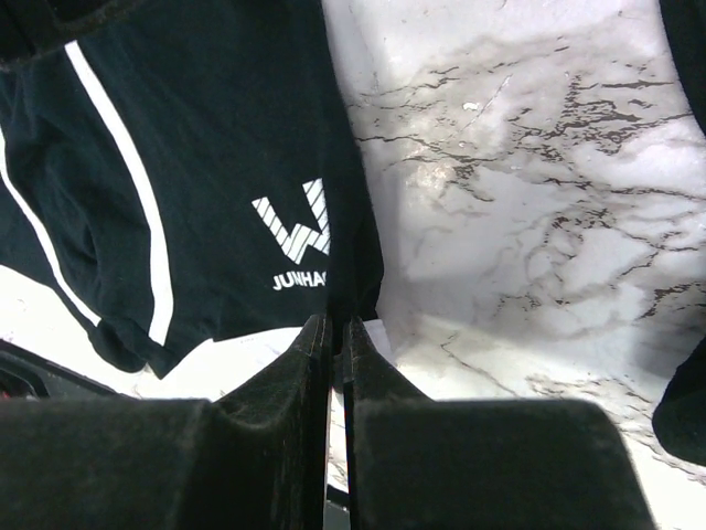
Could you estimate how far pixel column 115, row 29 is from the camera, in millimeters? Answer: 153 mm
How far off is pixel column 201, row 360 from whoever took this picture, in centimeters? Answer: 24.5 cm
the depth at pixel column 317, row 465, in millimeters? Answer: 97 mm
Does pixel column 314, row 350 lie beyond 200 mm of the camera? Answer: No
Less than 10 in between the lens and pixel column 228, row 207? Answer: Yes
